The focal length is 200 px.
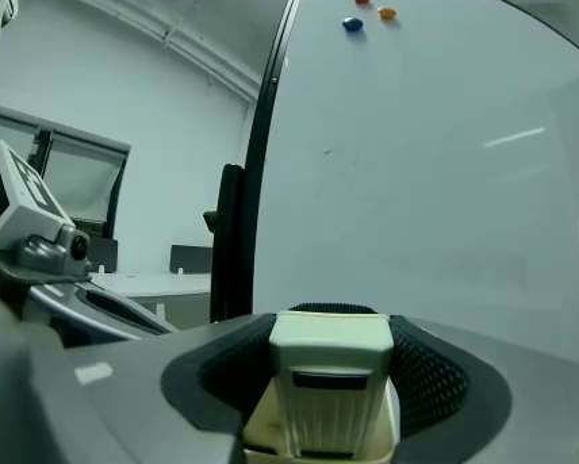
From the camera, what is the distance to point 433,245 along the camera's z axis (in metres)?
0.166

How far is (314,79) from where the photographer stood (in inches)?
8.11

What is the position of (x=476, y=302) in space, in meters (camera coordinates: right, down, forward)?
(0.188, 0.078, 0.150)

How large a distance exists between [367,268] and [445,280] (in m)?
0.082

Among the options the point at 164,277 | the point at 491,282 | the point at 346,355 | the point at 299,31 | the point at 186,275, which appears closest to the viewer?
the point at 346,355

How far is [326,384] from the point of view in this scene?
7.5 centimetres

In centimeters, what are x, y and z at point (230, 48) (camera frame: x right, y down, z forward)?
(-72.8, -191.4, 173.4)

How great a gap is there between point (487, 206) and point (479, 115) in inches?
4.82

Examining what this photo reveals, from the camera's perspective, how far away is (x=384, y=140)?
184mm

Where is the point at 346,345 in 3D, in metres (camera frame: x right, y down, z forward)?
(0.021, 0.046, 0.073)

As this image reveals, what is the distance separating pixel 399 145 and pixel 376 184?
53mm

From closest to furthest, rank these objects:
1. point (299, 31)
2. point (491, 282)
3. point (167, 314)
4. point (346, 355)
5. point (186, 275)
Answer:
point (346, 355) → point (491, 282) → point (299, 31) → point (167, 314) → point (186, 275)

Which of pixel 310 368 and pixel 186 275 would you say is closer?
pixel 310 368

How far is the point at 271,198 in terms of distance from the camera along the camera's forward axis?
202 millimetres

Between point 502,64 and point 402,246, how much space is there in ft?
1.198

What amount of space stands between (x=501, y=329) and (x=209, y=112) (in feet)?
8.379

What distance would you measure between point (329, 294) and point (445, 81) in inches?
11.69

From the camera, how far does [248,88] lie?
2.084m

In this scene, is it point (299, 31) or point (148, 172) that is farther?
point (148, 172)

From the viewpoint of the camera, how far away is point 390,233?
17.6cm

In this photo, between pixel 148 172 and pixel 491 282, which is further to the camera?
pixel 148 172

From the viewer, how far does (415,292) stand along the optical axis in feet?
0.544

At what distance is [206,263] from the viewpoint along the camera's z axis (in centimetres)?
196.9
